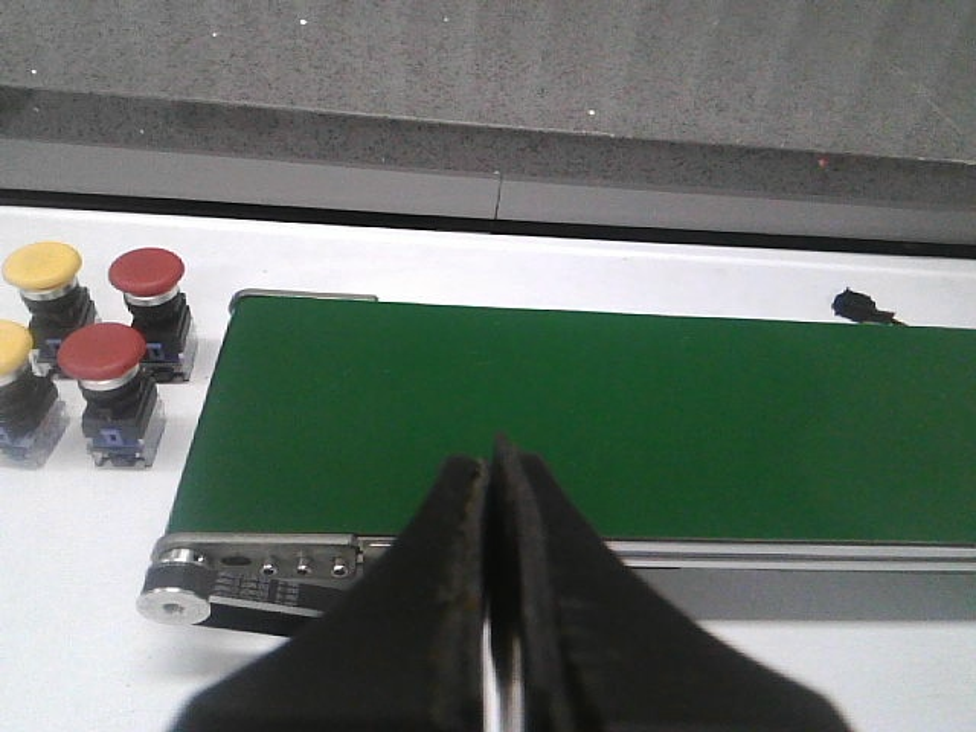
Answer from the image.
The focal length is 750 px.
* **the yellow button near column 46, row 266 forward offset from the jaw tips along the tool axis:** 30 centimeters
* **end effector to the red button near column 144, row 273 axial:** 30 centimeters
* **left or right from the jaws to the red button near column 144, row 273:** left
* **the yellow button near column 46, row 266 left-right offset relative to the gripper:** 23 centimeters to the left
